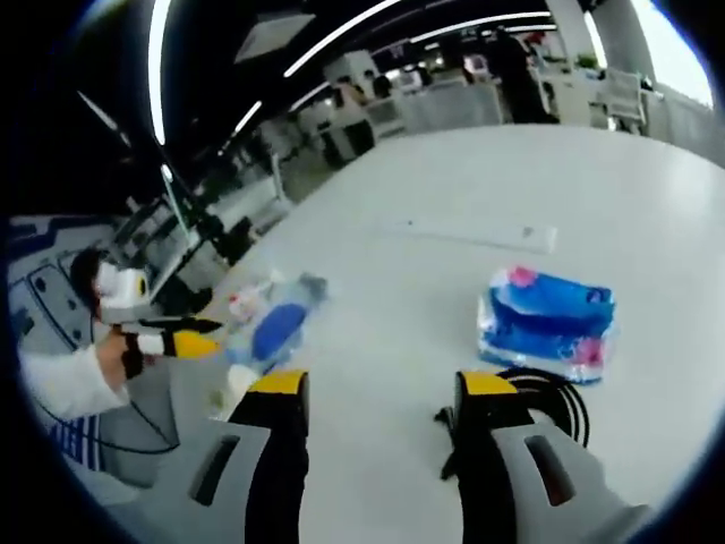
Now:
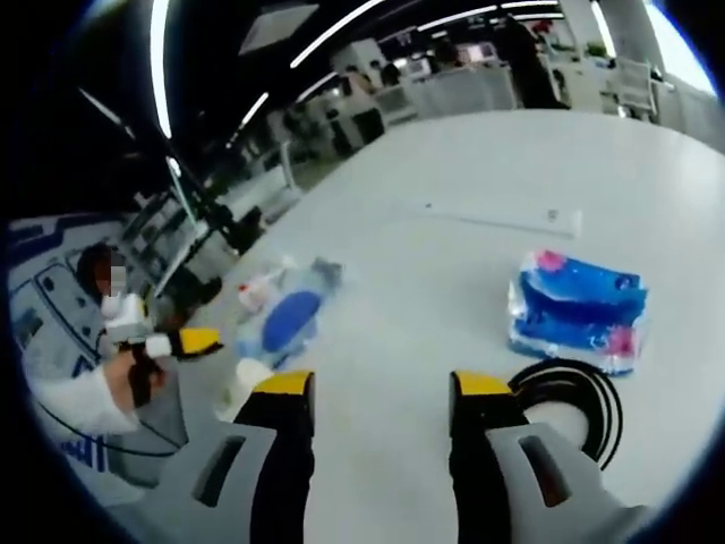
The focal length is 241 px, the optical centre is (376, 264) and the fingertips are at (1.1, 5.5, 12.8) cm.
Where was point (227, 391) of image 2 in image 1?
[219, 395]
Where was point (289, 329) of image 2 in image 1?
[277, 338]
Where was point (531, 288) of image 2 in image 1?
[500, 303]
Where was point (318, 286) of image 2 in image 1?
[304, 299]
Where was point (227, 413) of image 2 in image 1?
[219, 415]
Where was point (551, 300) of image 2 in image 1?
[518, 314]
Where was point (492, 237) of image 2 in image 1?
[467, 254]
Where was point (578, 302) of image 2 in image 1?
[544, 315]
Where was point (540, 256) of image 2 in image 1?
[512, 272]
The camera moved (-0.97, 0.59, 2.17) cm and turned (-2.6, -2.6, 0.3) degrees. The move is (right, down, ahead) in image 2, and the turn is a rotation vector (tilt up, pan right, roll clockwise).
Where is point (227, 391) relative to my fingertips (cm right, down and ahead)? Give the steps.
Match in image 1: (219, 395)
Lens distortion: too large to triangulate
Estimated depth: about 20.2 cm
Right of the camera: about -16.6 cm
Down from the camera: about 14.1 cm
Offset = (right, down, depth) - fingertips = (-16.6, 14.1, 20.2) - (1.1, 5.5, 12.8) = (-17.7, 8.6, 7.4) cm
Is that point where the fingertips would close? no
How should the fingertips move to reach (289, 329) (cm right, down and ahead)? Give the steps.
Match in image 1: (277, 338)
Lens distortion: small
Without the rotation = (277, 338) rotated by (2.6, 2.6, -0.3) degrees = (291, 326)
Disparity in y = 326 - 329 = -3 px, too small to triangulate
Estimated depth: about 31.0 cm
Right of the camera: about -12.1 cm
Down from the camera: about 9.0 cm
Offset = (right, down, depth) - fingertips = (-12.1, 9.0, 31.0) - (1.1, 5.5, 12.8) = (-13.2, 3.5, 18.2) cm
Is that point where the fingertips would close? no
